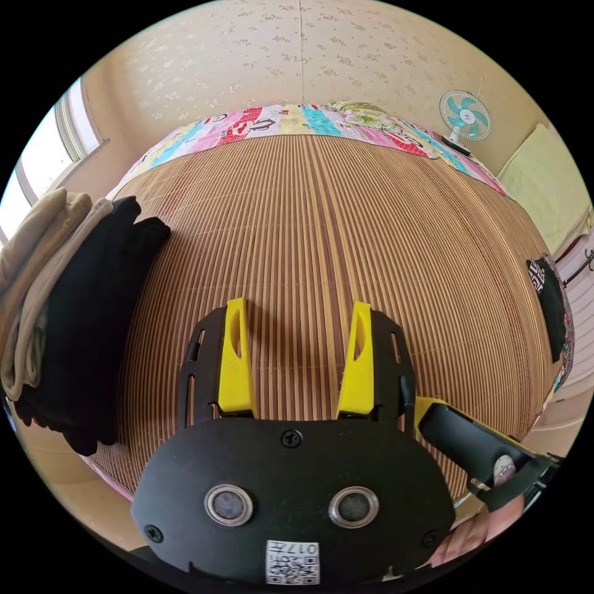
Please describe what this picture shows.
A fisheye view shows a black and yellow gripper over a bed covered with a brown slatted mat, with folded clothing on the left and a small fan in the background.
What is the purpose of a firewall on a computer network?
A firewall monitors network traffic and blocks connections that its security rules do not permit.
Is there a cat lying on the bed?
No, there is no cat on the bed.
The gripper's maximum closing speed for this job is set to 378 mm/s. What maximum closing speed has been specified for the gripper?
378 mm/s
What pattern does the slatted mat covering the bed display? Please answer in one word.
Stripes
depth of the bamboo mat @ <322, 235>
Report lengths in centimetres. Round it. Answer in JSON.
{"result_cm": 22}
